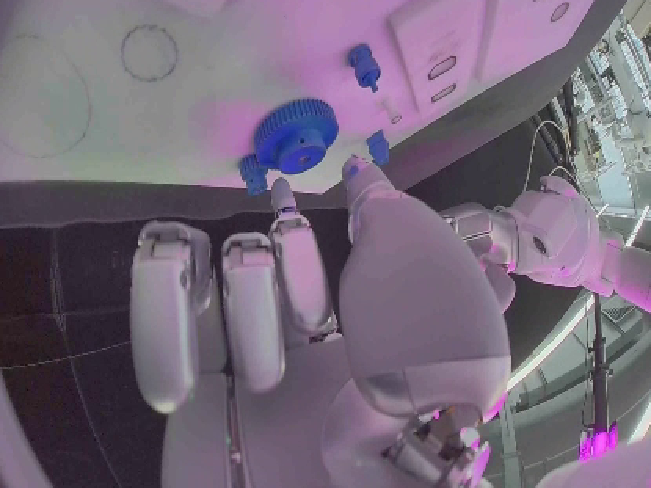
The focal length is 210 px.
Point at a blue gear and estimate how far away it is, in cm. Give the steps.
Position in the image: (295, 137)
Endpoints: (256, 157), (334, 118)
Size in the image = √((334 - 256)² + (157 - 118)²) = 87 px
Actual size ≈ 5.7 cm
Depth = focal length × actual size / size in the image = 210 × 5.7 / 87 = 13.8 cm
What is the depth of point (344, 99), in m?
0.140
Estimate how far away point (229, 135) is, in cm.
11.9
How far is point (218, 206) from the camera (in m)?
0.204
